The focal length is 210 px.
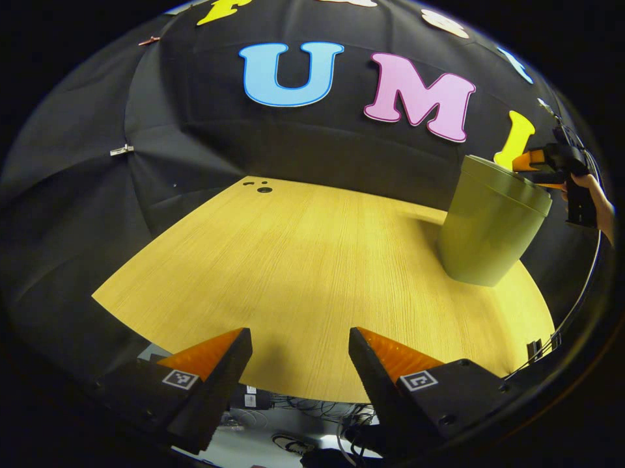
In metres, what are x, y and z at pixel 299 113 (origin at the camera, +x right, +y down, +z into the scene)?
(-0.035, -0.436, 0.559)

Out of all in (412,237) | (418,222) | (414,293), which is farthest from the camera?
(418,222)

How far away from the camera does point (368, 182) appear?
2.293ft

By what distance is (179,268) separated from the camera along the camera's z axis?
354 mm

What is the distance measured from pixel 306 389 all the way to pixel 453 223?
1.617ft

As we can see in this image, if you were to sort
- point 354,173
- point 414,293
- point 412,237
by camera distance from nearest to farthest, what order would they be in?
point 414,293 < point 412,237 < point 354,173

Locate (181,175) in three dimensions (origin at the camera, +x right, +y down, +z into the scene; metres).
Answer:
(-0.518, -0.270, 0.682)

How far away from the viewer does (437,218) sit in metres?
0.660

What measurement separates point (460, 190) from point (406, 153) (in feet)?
0.855

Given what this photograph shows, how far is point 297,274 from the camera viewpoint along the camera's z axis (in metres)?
0.385

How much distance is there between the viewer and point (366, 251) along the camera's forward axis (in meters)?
0.466

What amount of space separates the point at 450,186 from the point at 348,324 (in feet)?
2.152

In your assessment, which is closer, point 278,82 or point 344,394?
point 344,394

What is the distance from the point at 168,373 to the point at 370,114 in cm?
72.0

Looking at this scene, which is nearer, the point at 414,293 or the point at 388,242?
the point at 414,293

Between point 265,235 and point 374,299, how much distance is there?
0.291 m

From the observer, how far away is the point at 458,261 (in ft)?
1.256

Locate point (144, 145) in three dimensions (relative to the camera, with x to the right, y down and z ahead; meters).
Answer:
(-0.628, -0.390, 0.526)

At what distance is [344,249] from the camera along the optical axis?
468mm

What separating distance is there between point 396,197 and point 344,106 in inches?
16.04

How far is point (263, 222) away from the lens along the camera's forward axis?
0.531 metres

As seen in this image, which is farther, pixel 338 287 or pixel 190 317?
pixel 338 287

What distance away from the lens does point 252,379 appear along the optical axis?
199 mm
